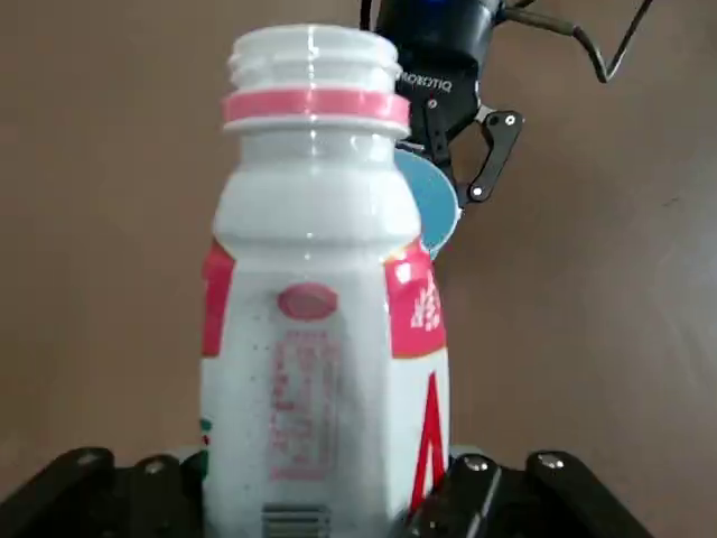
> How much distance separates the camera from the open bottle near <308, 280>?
about 8cm
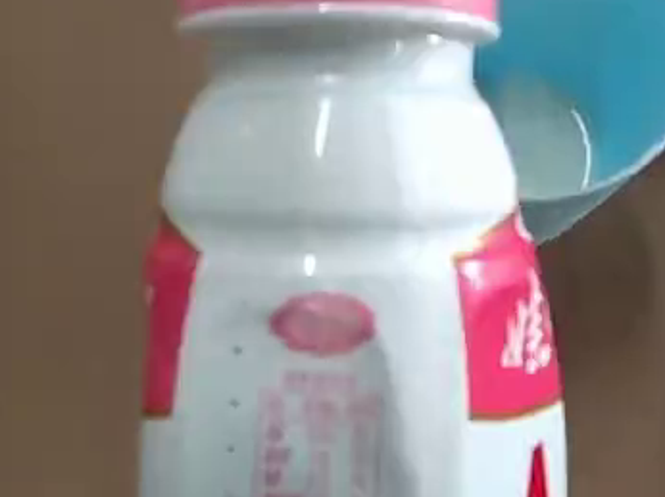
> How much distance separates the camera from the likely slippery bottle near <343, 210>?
about 9cm
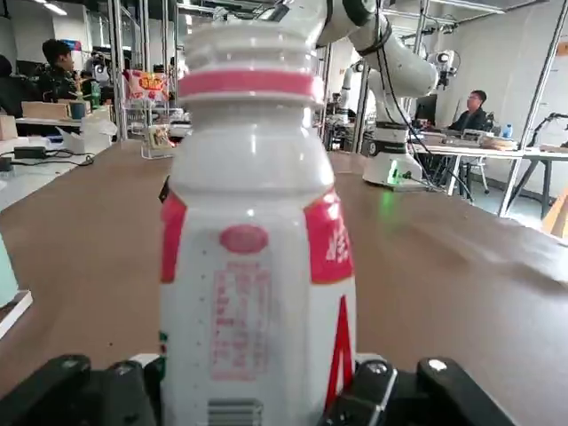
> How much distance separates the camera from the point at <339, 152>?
about 179cm
